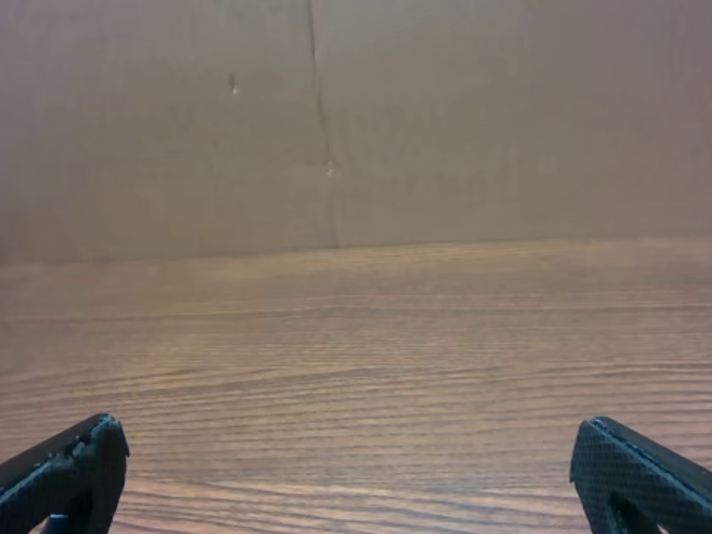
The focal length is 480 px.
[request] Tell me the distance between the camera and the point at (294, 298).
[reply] Roughly 53.4 cm
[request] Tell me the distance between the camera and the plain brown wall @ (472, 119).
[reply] Roughly 55.8 cm
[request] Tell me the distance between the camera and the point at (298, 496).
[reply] Roughly 30.3 cm
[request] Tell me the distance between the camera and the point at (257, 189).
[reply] Roughly 61.9 cm
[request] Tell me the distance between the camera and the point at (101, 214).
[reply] Roughly 65.7 cm
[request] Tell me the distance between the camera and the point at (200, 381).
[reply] Roughly 41.5 cm
